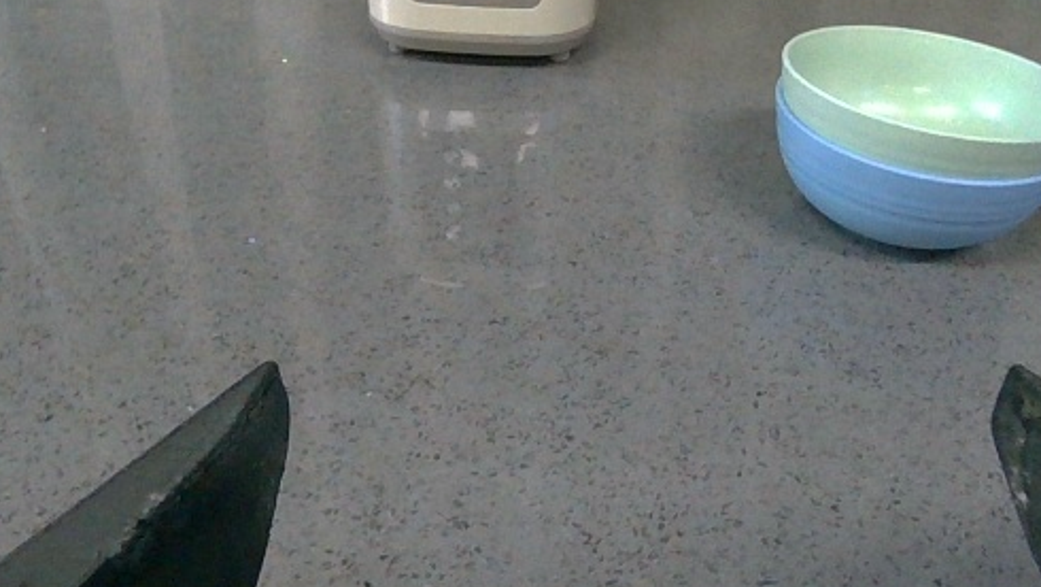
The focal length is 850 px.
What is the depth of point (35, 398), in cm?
29.4
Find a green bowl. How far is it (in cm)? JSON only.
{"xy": [910, 98], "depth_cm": 44.3}
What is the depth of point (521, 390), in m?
0.306
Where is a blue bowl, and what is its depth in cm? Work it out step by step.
Pixel: (882, 203)
Opposite edges: (783, 152), (1038, 209)
Apparent size = √((1038 - 783)² + (209 - 152)²) = 261 px
Actual size ≈ 10.7 cm
Distance from the camera = focal length · actual size / apparent size = 850 · 10.7 / 261 = 34.8 cm
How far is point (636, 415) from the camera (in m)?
0.297
